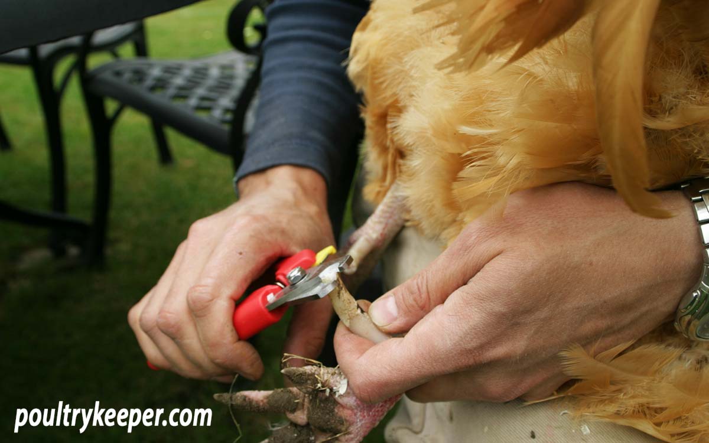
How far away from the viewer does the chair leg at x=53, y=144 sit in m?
1.87 m
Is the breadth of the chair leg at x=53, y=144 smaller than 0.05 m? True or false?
true
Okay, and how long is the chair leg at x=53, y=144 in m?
0.44 m
